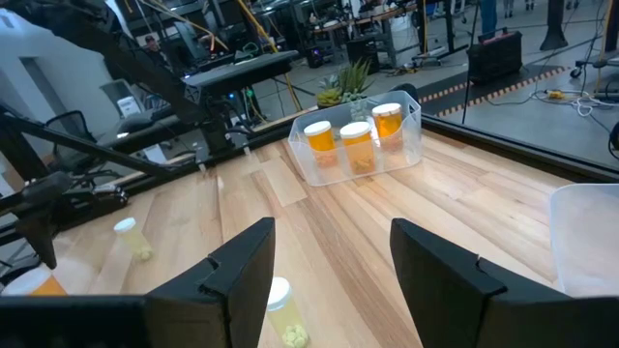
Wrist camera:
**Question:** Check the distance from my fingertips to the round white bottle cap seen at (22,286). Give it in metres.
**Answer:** Approximately 0.415 metres

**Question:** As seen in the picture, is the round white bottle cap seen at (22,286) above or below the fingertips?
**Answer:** Below

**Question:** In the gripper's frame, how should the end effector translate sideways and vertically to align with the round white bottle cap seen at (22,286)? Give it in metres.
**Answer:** Left by 0.327 metres and down by 0.181 metres

